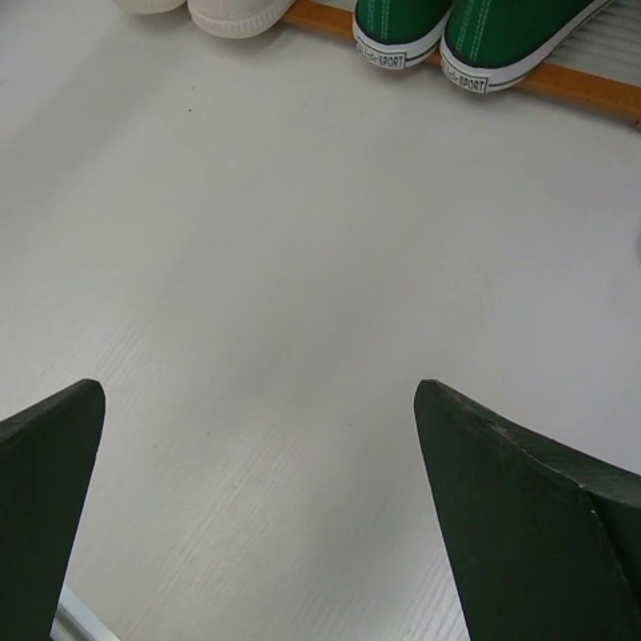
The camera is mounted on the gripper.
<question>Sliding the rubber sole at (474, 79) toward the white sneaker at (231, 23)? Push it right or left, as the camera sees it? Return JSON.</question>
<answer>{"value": "left"}</answer>
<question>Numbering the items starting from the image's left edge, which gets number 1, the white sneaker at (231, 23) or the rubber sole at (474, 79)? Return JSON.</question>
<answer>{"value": "the white sneaker"}</answer>
